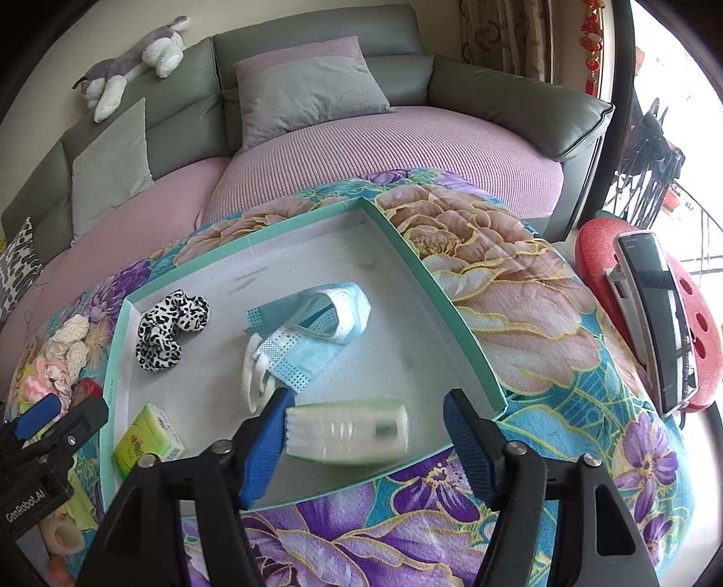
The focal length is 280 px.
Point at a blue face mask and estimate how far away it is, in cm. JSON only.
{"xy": [307, 327], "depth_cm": 14.3}
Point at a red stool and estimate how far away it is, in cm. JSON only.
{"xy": [596, 255], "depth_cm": 23.1}
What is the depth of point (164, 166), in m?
0.622
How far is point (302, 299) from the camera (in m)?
0.174
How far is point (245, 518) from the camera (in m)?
0.129
